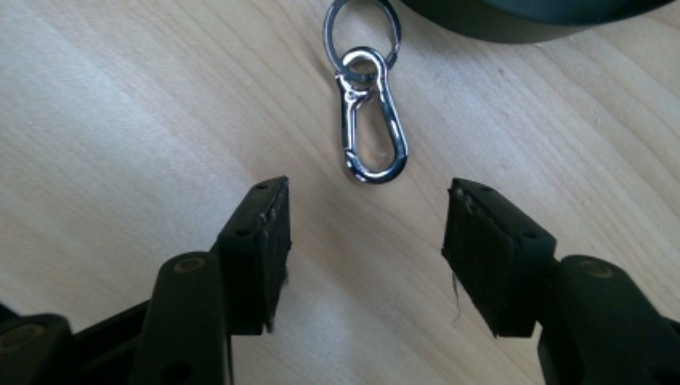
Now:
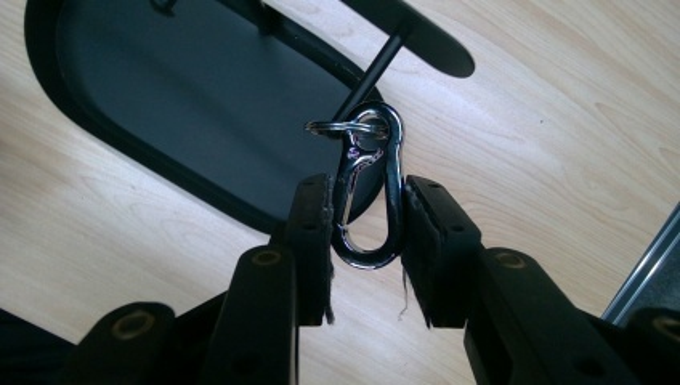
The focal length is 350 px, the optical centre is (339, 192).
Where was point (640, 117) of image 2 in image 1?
out of view
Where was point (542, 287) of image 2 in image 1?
on the gripper
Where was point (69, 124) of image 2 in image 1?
out of view
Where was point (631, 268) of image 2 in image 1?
out of view
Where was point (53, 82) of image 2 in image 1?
out of view
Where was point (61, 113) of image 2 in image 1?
out of view
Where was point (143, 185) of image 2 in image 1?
out of view
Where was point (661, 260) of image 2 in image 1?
out of view
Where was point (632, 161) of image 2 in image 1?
out of view
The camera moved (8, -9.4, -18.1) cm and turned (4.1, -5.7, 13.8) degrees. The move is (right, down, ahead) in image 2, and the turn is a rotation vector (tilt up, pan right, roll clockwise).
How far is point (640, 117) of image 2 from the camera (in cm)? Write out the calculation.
Match in image 1: out of view, so can't triangulate
Depth ≈ 31.4 cm
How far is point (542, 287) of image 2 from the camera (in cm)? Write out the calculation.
Match in image 1: it moves with the camera, so can't triangulate
Depth ≈ 6.2 cm
